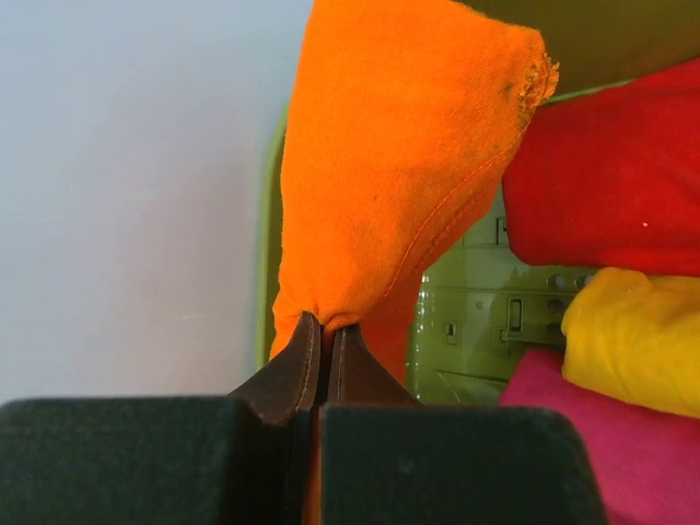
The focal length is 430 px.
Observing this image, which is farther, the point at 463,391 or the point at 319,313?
the point at 463,391

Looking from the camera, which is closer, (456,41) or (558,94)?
(456,41)

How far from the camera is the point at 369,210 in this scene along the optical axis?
0.118 metres

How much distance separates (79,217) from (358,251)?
12.8 cm

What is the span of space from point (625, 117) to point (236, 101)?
189mm

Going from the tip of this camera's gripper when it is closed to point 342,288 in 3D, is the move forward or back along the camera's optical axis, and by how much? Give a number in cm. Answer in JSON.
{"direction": "back", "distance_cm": 2.9}

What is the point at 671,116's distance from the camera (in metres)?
0.181

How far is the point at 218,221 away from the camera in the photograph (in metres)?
0.224

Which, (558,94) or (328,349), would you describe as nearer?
(328,349)

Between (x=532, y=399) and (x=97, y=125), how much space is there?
0.249m

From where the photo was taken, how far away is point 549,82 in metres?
0.110

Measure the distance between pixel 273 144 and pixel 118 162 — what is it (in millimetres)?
88

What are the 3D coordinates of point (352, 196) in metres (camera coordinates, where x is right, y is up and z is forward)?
(0.000, 0.020, 0.118)

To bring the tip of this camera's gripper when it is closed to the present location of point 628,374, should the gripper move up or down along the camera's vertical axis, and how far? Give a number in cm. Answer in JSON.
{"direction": "down", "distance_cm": 2.8}

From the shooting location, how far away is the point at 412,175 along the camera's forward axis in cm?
11.6

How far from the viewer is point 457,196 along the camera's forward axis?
0.397 feet

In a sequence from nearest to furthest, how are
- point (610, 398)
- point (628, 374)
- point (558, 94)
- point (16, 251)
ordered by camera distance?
1. point (16, 251)
2. point (628, 374)
3. point (610, 398)
4. point (558, 94)

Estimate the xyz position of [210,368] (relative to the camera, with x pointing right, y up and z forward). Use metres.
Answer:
(-0.075, -0.053, 0.226)

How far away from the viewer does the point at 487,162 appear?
11.8cm

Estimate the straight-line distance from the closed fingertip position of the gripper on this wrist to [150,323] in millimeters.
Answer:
103

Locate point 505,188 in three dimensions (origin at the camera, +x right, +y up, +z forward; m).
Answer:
(0.082, 0.042, 0.228)

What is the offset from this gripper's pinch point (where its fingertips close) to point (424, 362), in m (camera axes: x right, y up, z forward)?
(0.062, -0.055, 0.184)

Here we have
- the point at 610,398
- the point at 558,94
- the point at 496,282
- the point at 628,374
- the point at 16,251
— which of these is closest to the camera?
the point at 16,251

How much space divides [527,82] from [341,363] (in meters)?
0.085

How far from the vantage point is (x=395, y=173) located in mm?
116

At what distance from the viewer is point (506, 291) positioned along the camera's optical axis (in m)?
0.295

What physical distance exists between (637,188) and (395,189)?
0.138 metres
